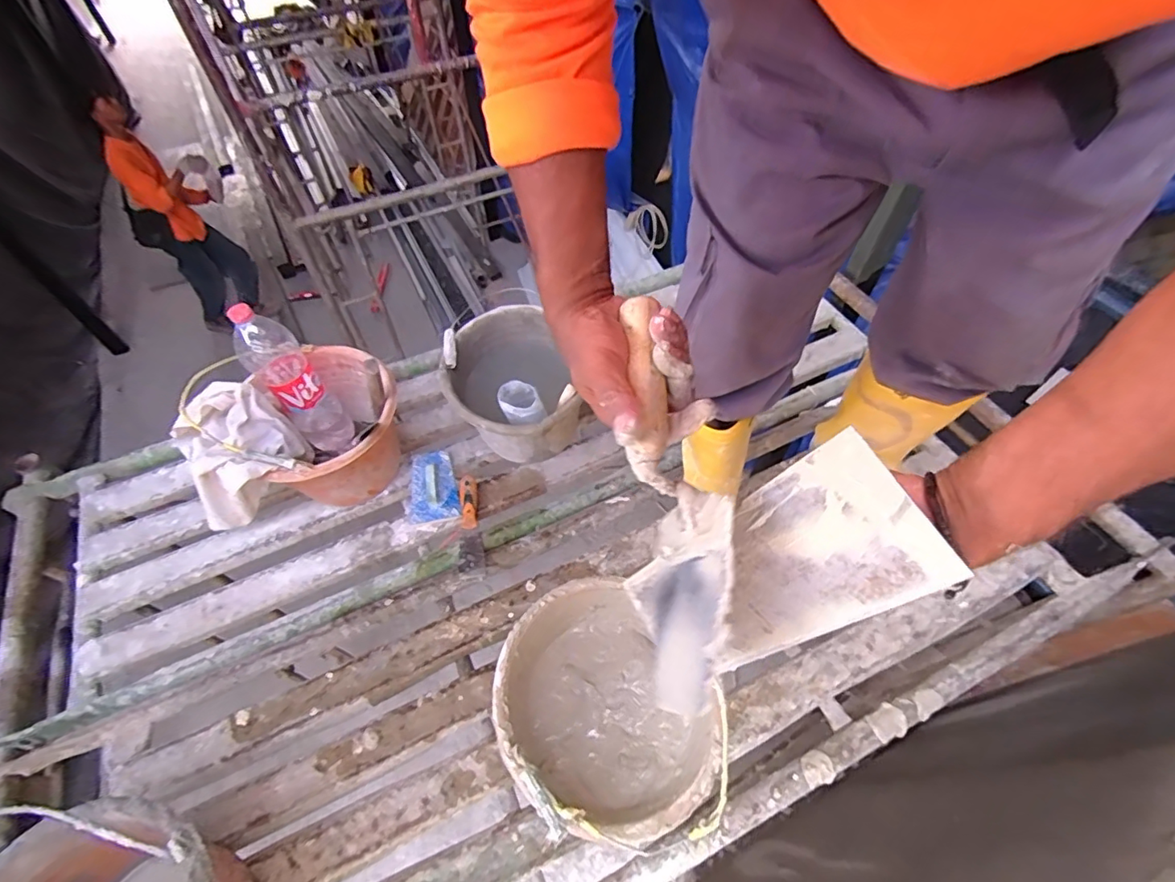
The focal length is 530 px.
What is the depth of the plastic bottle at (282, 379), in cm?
93.9
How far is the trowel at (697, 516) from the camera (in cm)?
37.6
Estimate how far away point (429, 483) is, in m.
0.999
